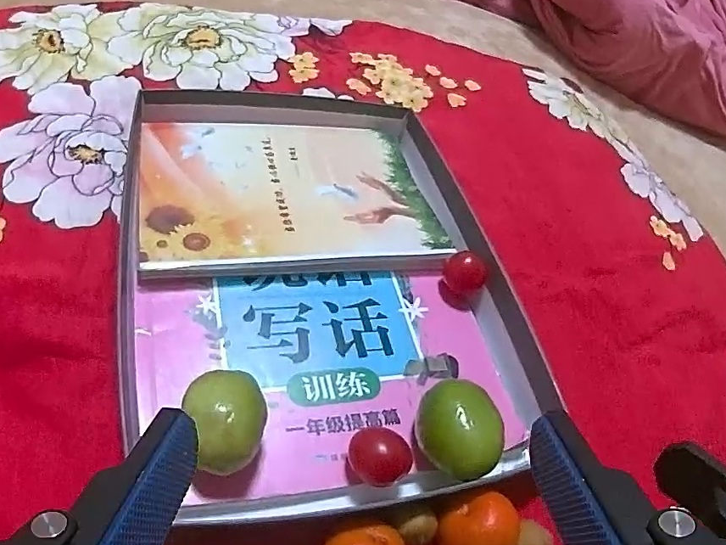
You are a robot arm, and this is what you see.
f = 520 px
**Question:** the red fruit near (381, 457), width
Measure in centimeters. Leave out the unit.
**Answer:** 2.8

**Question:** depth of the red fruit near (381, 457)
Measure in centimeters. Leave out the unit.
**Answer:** 23.5

